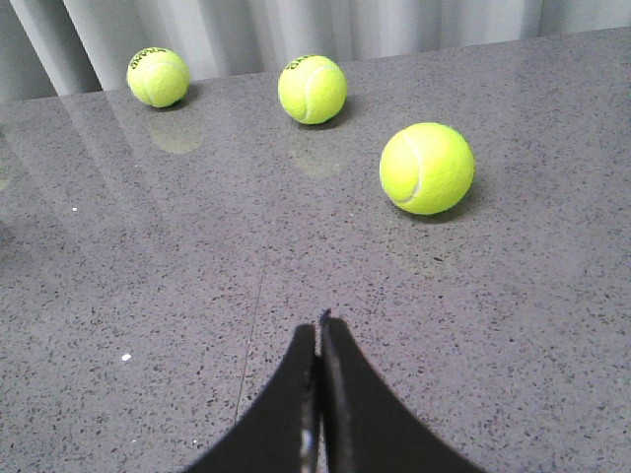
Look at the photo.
Find the distance between the point at (303, 312) and the camera. (in inches)
Answer: 12.4 inches
Find the distance between the point at (378, 293) and the camera. (in inches)
Answer: 12.5 inches
Find the distance between the point at (514, 369) and the camera. (in inches)
Answer: 10.4 inches
